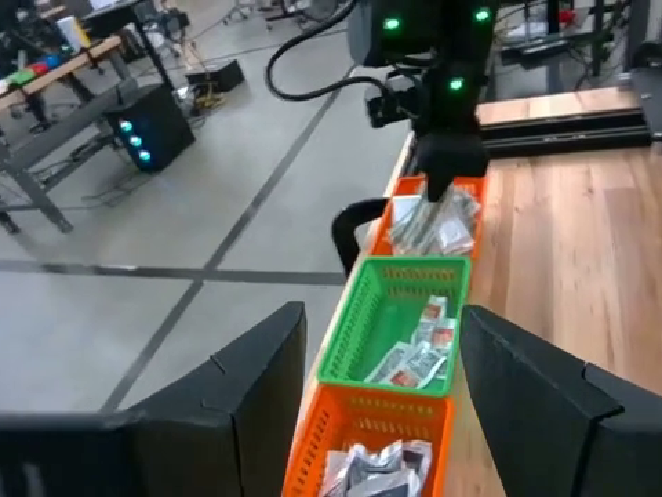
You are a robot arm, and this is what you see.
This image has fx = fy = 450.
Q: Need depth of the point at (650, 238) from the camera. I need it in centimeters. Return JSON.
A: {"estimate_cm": 44.3}
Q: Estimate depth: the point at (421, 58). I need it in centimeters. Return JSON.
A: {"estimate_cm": 38.8}
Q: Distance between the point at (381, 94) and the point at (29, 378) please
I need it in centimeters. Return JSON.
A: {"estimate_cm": 218.4}
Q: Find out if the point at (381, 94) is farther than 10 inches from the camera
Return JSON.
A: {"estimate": true}
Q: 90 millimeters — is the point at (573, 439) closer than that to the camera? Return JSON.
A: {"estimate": true}
